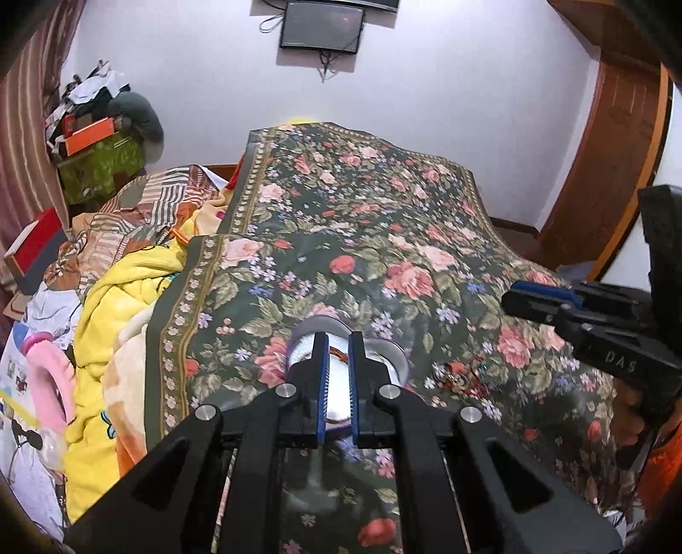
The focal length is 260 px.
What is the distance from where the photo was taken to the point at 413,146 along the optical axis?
144.9 centimetres

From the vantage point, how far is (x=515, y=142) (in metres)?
1.412

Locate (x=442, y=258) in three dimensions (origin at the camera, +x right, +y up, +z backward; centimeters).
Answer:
(13.6, 2.2, -33.7)

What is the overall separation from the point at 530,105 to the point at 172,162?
2.469 m

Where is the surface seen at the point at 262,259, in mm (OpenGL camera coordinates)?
(-95, 18, -302)

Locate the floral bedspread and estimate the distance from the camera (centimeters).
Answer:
[362, 238], 35.9 centimeters

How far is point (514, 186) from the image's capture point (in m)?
1.676

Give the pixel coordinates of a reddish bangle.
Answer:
[336,353]

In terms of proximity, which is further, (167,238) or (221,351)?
(167,238)

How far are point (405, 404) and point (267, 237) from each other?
0.974ft

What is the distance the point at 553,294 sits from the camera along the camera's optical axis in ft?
0.453

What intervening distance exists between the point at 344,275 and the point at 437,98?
151.4 cm

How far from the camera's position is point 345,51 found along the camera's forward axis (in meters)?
0.969

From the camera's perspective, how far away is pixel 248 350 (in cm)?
22.0

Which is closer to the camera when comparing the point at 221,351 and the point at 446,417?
the point at 446,417

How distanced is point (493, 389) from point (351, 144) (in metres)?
0.746

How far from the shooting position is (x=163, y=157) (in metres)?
1.248

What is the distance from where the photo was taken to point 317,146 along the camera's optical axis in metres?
0.653
